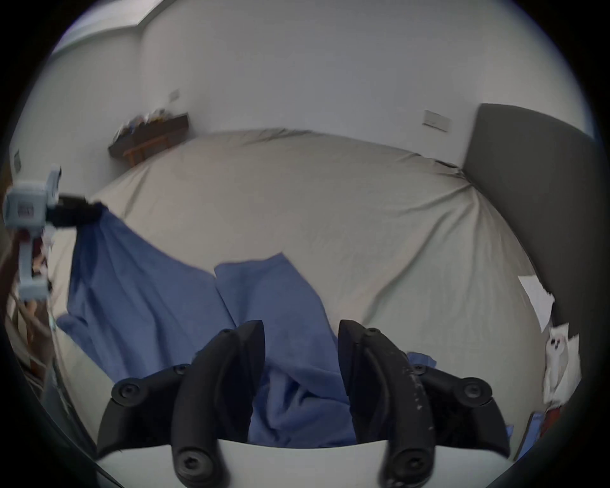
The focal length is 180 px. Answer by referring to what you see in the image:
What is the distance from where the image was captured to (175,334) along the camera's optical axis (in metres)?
0.166

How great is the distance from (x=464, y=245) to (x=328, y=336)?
368mm

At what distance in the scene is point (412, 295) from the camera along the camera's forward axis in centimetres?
22.3

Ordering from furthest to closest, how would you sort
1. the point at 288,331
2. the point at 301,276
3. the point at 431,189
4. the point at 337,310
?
1. the point at 431,189
2. the point at 301,276
3. the point at 337,310
4. the point at 288,331

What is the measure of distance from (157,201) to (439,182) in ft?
3.243

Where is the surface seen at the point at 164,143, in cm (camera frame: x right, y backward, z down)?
(-118.1, -104.9, -85.0)

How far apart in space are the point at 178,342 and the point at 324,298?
19.2 cm

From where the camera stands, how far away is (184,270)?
236 mm

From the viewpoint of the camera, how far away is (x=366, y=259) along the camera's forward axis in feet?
0.884

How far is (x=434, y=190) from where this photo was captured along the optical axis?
49.3cm

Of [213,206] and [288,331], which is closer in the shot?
[288,331]

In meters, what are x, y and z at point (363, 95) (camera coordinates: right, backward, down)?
(0.350, -0.796, -0.889)

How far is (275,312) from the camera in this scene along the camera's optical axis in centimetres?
19.9

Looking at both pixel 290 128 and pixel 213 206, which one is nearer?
pixel 213 206

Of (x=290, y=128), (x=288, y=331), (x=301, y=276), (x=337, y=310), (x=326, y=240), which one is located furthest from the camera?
(x=290, y=128)

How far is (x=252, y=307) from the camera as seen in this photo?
203 mm

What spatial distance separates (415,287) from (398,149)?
1024 mm

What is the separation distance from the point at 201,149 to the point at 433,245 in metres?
1.122

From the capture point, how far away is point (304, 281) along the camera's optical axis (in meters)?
0.234

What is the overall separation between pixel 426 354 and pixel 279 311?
19.1cm

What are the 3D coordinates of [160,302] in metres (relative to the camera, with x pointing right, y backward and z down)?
(-0.203, -0.192, 0.083)

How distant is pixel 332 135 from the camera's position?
3.300ft

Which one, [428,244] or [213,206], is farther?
[213,206]
